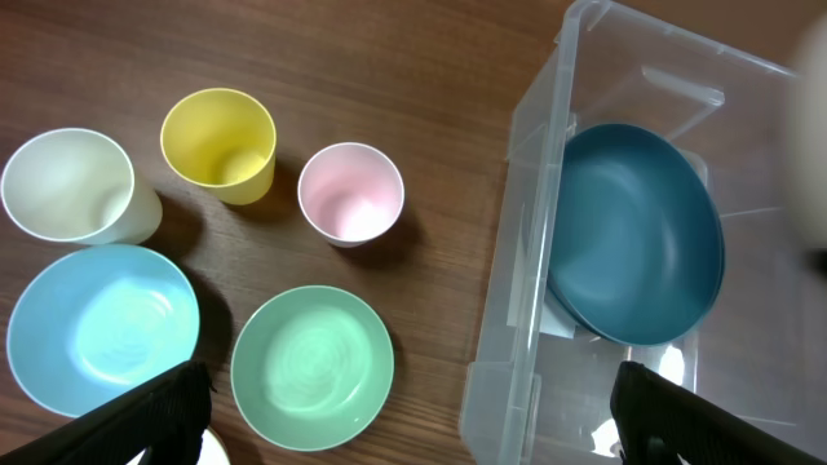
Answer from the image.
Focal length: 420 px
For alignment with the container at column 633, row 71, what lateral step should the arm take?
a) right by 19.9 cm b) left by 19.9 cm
a)
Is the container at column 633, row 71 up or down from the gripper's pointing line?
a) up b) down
a)
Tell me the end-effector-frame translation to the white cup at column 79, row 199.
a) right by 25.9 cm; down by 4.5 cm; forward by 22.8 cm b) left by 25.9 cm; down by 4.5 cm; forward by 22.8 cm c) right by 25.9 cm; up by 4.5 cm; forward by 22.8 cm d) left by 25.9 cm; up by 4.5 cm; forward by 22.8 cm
b)
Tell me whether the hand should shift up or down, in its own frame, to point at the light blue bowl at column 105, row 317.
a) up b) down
b)
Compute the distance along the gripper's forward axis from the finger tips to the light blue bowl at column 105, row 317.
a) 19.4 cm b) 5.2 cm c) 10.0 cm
a)
